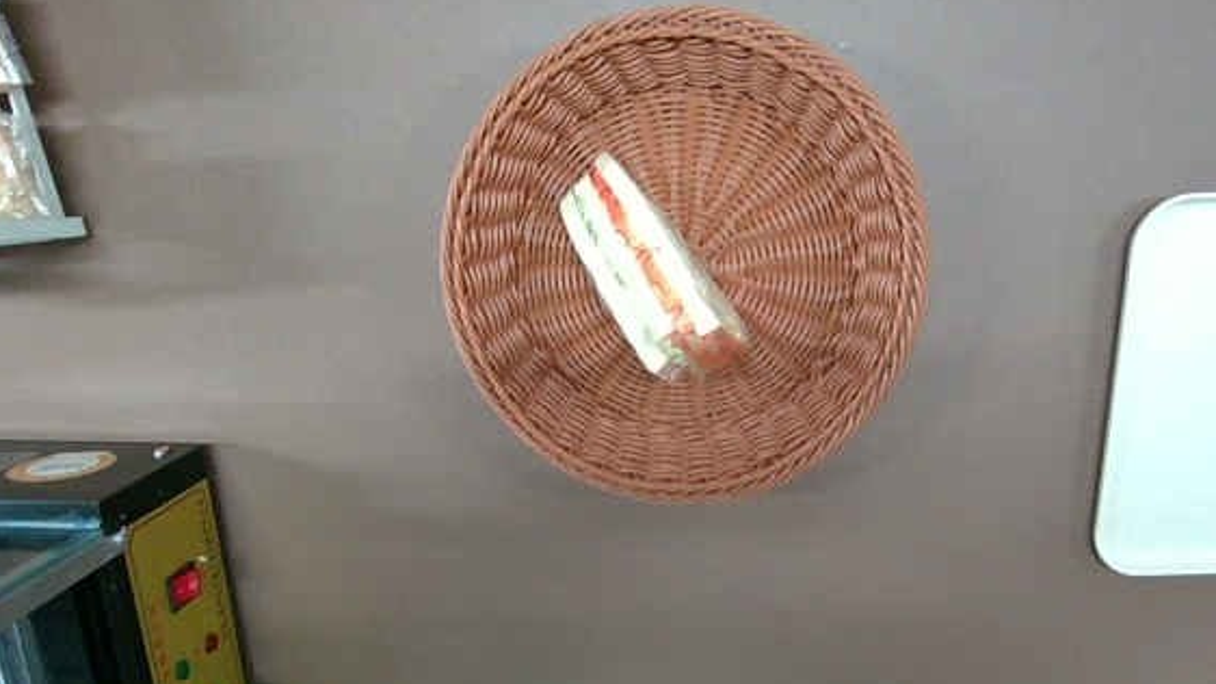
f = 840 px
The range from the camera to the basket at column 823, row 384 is 55.7 cm.
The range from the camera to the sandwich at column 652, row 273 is 46.1 cm.
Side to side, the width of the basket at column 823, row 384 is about 29.3 cm.
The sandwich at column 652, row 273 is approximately 5.5 cm in width.
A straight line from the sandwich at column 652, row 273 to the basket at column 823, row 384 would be 15.6 cm long.
